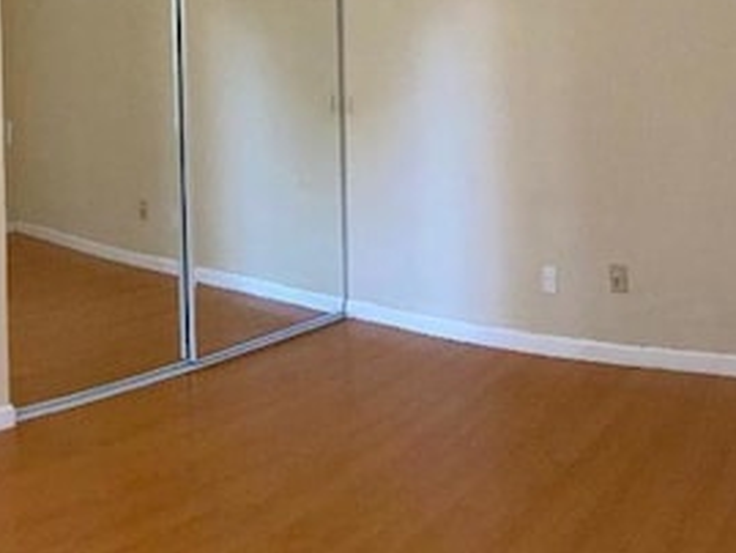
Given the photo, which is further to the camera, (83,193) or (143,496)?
(83,193)

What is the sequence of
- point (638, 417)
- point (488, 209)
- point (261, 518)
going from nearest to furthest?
point (261, 518)
point (638, 417)
point (488, 209)

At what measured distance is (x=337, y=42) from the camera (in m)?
5.93

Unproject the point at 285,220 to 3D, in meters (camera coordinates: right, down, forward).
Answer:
(-0.40, -0.27, 5.73)

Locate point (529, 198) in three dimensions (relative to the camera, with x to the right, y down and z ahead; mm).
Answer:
(712, -350, 5430)

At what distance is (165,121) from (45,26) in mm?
712

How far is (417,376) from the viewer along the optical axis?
508 cm

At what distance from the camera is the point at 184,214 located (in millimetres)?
5116

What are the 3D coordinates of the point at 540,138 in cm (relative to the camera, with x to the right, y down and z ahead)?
(75, -61, 536)

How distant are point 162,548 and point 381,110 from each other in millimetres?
3090

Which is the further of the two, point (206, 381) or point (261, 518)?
point (206, 381)

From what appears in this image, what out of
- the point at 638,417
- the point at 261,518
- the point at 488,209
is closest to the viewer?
the point at 261,518

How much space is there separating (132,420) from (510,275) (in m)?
1.96

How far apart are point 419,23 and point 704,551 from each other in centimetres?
309

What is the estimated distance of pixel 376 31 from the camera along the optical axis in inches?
229

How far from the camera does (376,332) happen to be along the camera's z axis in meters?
5.87

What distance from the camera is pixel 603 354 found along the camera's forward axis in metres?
5.35

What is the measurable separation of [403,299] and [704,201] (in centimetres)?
155

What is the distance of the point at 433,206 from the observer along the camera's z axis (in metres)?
5.73

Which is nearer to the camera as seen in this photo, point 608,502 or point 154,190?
point 608,502

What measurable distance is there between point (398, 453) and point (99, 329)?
1.51 m

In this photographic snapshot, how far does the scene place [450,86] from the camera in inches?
220

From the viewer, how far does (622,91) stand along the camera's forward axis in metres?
5.15
